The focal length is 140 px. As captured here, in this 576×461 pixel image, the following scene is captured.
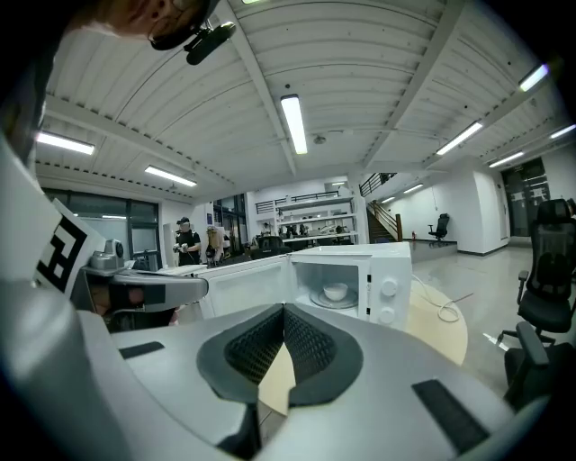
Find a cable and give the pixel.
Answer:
(450, 306)

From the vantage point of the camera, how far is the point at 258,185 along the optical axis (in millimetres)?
3778

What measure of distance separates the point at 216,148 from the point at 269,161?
1.21 m

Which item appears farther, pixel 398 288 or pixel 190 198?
pixel 190 198

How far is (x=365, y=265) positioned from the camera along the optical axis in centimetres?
34.3

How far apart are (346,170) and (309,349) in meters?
3.99

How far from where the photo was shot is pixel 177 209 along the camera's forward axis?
366.6cm

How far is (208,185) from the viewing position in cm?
345.7

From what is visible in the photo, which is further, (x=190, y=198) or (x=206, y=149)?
(x=190, y=198)

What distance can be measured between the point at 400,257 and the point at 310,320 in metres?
0.30

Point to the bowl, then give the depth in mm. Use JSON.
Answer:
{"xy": [337, 293], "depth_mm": 492}

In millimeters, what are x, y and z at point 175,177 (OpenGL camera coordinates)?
(-2099, 1139, -2116)

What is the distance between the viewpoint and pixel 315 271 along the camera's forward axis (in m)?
0.70

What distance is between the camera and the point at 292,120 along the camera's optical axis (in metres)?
1.41

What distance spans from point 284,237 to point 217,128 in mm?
2633

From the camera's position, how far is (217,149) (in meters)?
2.14

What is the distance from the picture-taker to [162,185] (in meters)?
2.80

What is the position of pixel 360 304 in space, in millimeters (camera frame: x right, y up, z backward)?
(228, -205, -356)

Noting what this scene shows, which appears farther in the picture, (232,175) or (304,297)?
(232,175)
